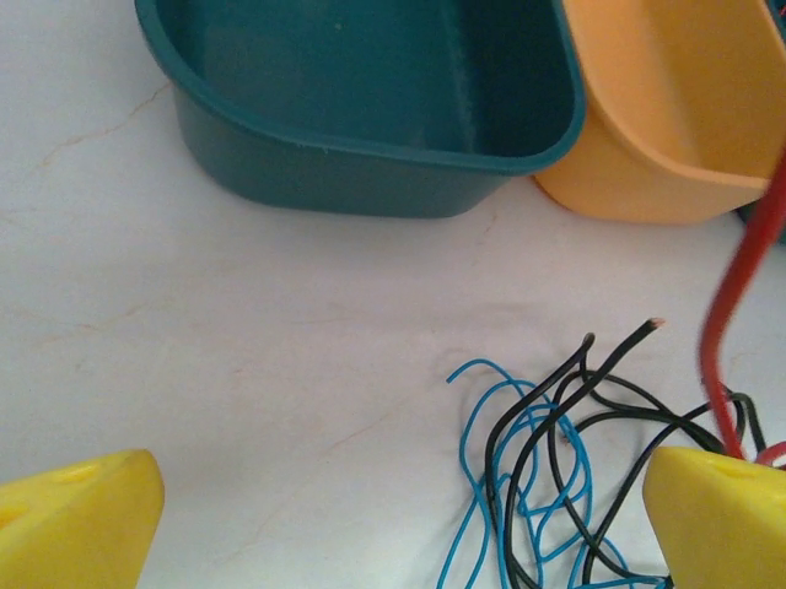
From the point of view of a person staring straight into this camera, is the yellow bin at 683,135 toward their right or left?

left

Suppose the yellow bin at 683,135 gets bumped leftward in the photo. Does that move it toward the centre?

yes

